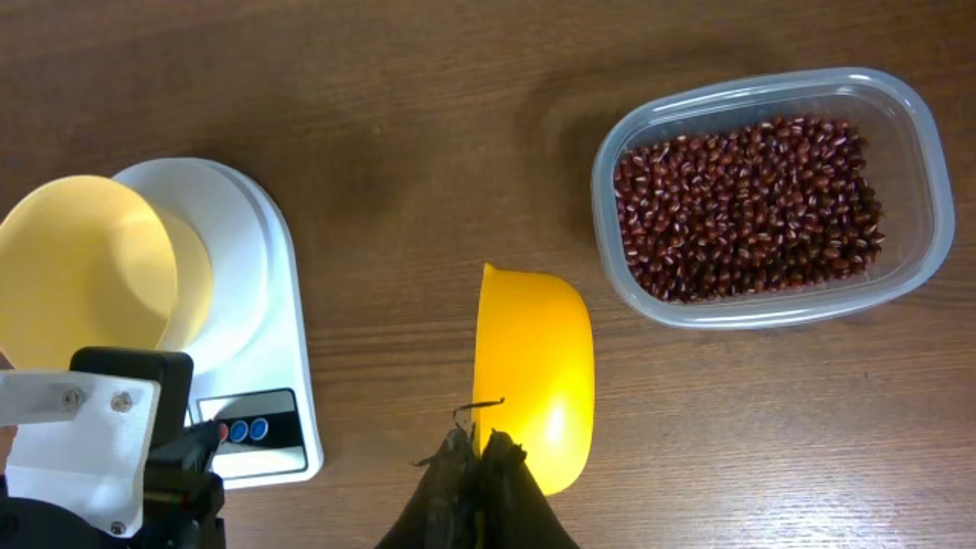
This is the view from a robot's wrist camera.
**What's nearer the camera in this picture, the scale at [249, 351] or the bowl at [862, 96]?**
The bowl sits closer.

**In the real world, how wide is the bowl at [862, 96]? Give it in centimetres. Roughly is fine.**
I'd put it at 16 cm.

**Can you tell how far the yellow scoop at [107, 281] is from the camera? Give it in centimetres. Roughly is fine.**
I'd say 32 cm.

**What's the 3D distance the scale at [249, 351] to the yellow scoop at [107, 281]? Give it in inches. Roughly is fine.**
Around 4 in, point to point.

